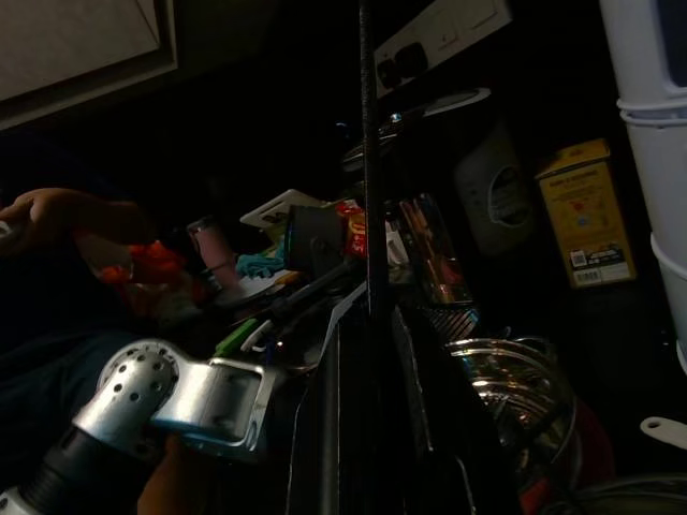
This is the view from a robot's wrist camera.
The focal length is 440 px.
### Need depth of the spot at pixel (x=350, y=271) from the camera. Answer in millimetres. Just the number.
759

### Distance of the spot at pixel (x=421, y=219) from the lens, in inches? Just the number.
18.5

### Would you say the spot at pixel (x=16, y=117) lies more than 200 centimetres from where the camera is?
no

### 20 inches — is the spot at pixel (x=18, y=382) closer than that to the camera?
no

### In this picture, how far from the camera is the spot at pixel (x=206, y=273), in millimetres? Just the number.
1107

